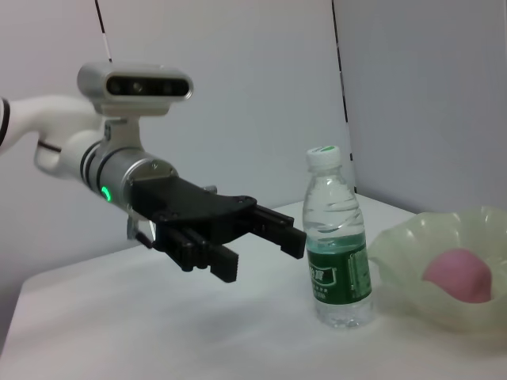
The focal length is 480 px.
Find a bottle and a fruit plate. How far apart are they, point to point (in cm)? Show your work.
Bottle: pixel (337, 253), depth ≈ 45.3 cm
Fruit plate: pixel (412, 246), depth ≈ 55.1 cm
Offset across the image ≈ 10.2 cm
Depth offset = 55.1 - 45.3 = 9.8 cm
Total distance = √(offset across the image² + depth offset²) = √(10.2² + 9.8²) = 14.1 cm
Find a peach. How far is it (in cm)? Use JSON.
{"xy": [459, 273], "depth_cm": 45.8}
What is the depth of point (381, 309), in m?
0.499
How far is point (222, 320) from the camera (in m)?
0.533
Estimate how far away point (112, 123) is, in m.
0.416
